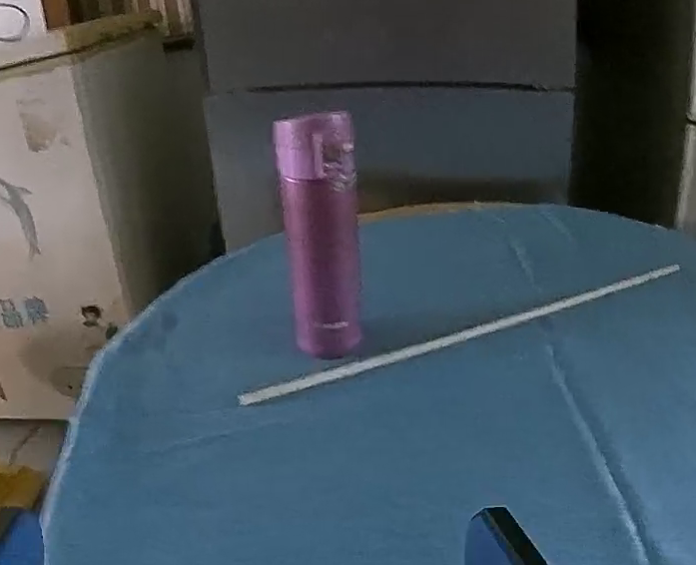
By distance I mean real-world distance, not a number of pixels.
The spot at pixel (275, 349) to the spot at pixel (532, 96), how far? Don't use digits. Fifty-seven centimetres.
Find the long white rod and give the pixel. It may not be in the frame, in which case answer "None". (458, 336)
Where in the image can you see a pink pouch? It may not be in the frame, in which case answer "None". None
Point to a blue cloth. It may not be in the frame, in which case answer "None". (601, 564)
is there a purple flask here
Return a boolean. True
